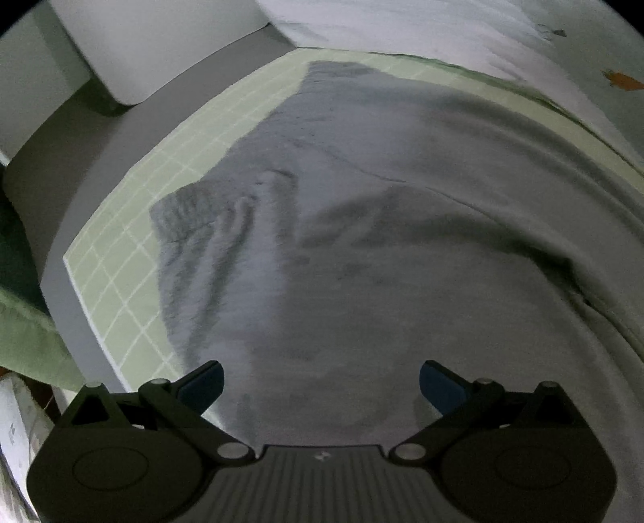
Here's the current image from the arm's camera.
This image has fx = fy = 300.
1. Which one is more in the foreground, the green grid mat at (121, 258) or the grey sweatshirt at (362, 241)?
the grey sweatshirt
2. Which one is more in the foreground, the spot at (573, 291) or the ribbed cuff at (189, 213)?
the spot at (573, 291)
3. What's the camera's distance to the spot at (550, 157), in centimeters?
23cm
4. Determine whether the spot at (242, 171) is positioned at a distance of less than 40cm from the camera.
yes
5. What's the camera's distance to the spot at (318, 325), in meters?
0.20m
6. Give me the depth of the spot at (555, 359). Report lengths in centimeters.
17cm
